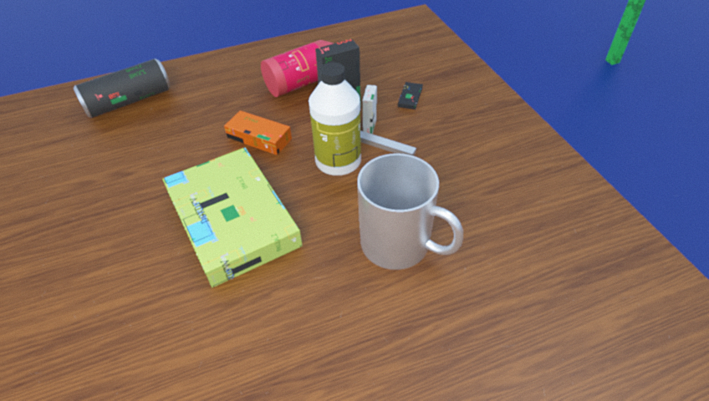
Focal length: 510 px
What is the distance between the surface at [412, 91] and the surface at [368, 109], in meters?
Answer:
0.124
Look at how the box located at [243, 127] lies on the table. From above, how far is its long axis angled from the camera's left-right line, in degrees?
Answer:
27
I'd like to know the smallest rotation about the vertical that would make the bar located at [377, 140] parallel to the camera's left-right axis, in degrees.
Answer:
27
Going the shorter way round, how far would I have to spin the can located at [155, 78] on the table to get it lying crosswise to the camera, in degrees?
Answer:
34
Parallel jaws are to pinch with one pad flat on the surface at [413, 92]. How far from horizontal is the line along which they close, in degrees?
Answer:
90
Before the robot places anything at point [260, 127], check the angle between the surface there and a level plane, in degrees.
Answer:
0
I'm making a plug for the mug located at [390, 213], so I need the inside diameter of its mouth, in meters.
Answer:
0.082
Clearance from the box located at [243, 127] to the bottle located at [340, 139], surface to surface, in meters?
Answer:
0.051
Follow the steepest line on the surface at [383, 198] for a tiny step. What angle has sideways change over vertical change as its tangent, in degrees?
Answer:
1
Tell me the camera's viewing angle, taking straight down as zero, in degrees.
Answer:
42
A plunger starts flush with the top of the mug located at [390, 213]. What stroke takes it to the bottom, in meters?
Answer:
0.100
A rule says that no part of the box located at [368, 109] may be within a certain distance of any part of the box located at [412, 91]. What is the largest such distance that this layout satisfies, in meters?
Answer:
0.045
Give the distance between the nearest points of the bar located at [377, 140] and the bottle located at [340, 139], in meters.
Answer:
0.014
